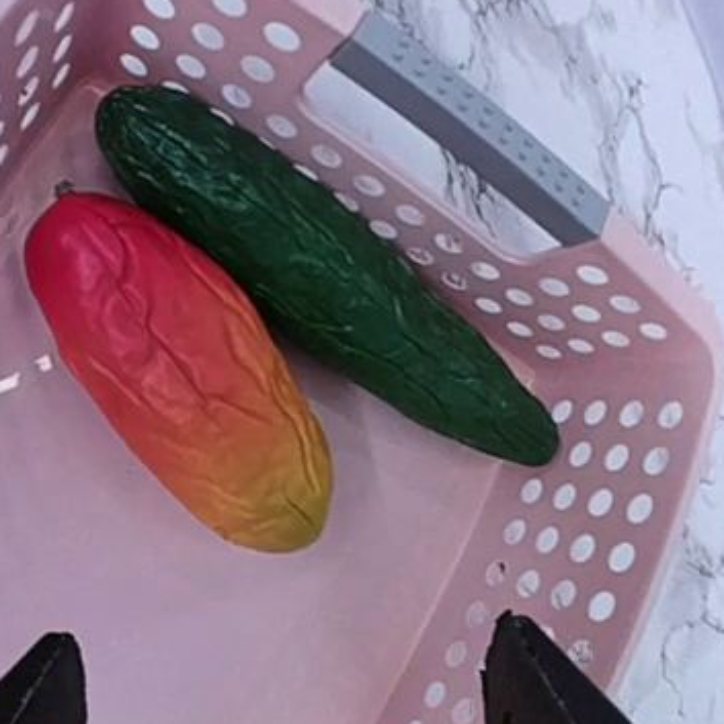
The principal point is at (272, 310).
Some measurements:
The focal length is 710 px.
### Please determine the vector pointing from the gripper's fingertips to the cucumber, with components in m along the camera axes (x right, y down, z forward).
[0.013, -0.059, 0.090]

